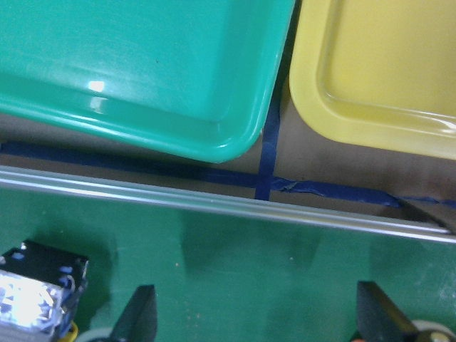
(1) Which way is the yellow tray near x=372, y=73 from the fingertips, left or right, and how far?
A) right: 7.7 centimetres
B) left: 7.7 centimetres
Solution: A
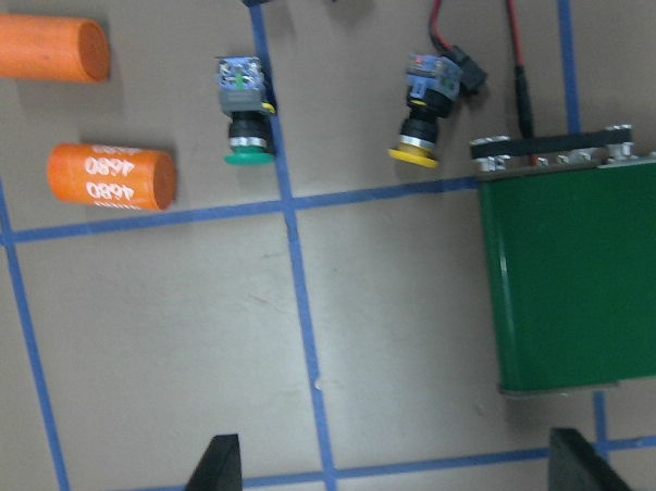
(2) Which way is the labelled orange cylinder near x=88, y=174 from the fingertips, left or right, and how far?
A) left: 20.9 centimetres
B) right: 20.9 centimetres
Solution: A
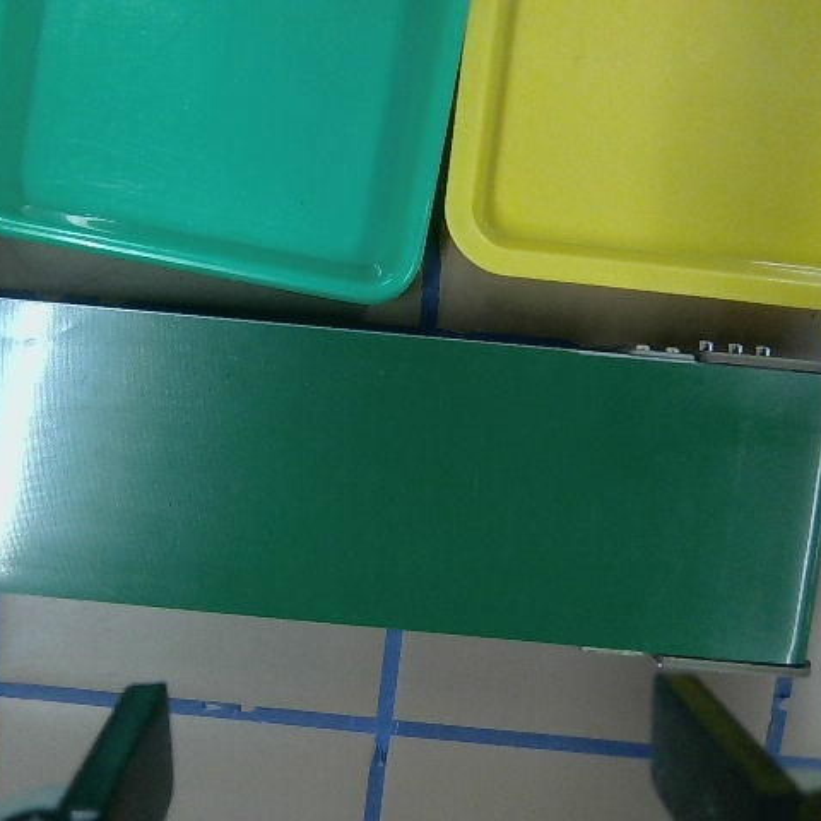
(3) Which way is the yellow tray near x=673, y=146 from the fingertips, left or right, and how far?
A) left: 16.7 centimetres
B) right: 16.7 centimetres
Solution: B
